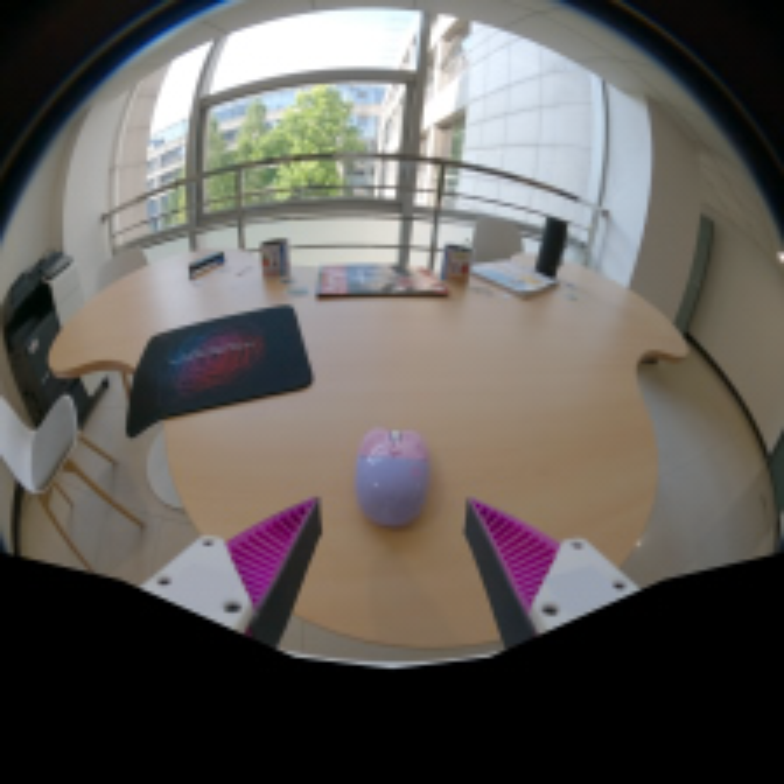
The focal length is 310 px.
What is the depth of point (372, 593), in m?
0.195
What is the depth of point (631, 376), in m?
0.462
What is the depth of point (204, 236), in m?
1.677
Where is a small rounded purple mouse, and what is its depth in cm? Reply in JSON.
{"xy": [393, 467], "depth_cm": 25.2}
